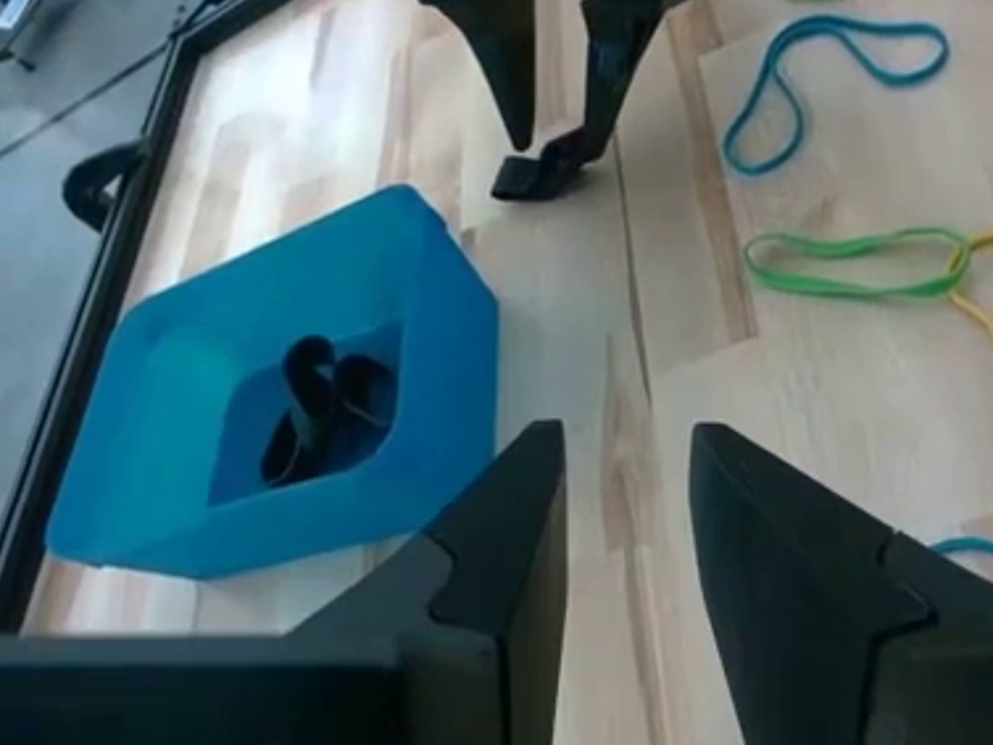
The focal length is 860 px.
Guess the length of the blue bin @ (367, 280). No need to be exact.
It measures roughly 20 centimeters.
